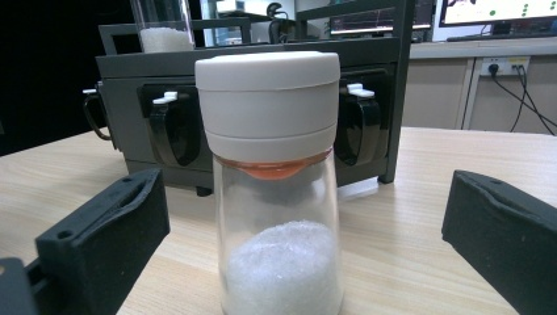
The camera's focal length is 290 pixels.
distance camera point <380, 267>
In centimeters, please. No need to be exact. 20 centimetres
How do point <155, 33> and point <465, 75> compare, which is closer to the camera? Point <155, 33>
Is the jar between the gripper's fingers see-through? Yes, it's see-through.
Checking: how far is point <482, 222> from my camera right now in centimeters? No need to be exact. 7 centimetres
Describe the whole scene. A clear jar with a pale lid, partly filled with white granules, stands on a light wooden table between two dark gripper fingers. Behind it is a black rack with drawer-like compartments and another clear container of white material on top. Monitors and a wall socket with cables can be seen in the background.
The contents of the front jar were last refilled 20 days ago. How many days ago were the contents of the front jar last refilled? 20 days ago
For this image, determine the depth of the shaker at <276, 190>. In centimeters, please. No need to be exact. 11 centimetres
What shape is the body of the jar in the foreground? The jar's body is cylindrical.
